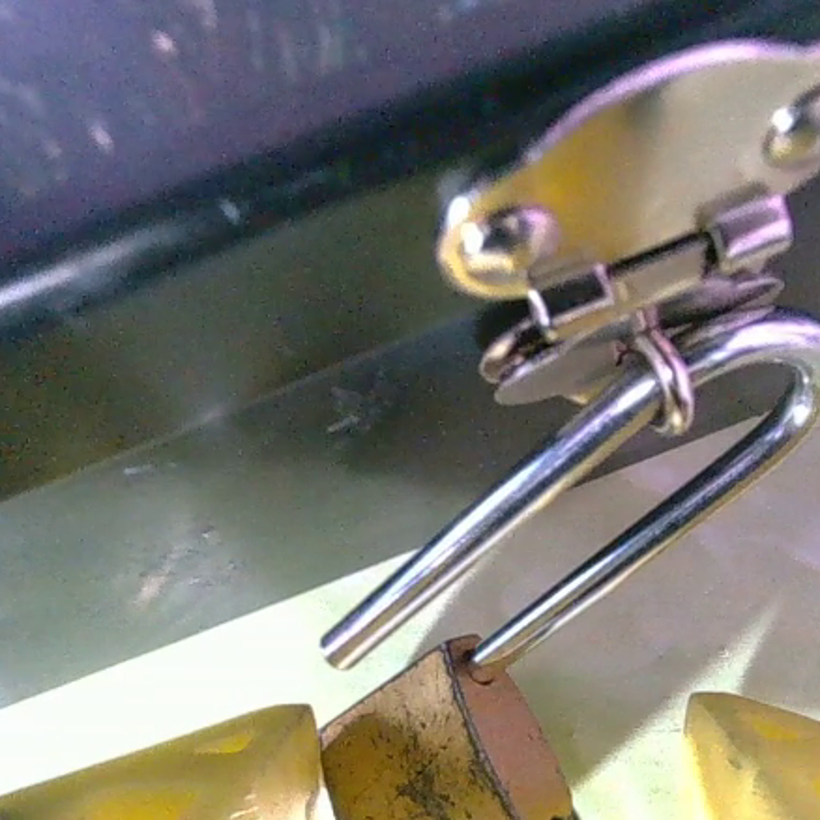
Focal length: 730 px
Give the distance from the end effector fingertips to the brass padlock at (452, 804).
1.2 centimeters.
